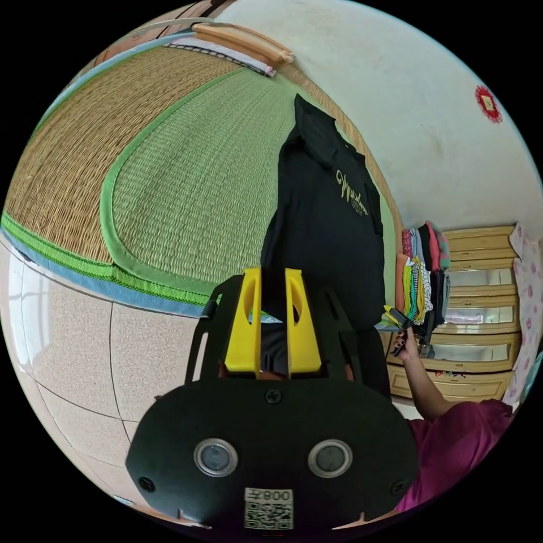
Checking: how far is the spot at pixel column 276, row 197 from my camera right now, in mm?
243
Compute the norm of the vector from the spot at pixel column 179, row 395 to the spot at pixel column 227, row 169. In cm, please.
24.3
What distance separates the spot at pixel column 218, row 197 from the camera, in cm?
17.9
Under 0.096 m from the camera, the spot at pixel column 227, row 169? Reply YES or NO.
NO.
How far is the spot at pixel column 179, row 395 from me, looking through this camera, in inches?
1.7
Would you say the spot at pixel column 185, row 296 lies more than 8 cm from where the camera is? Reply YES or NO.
YES.
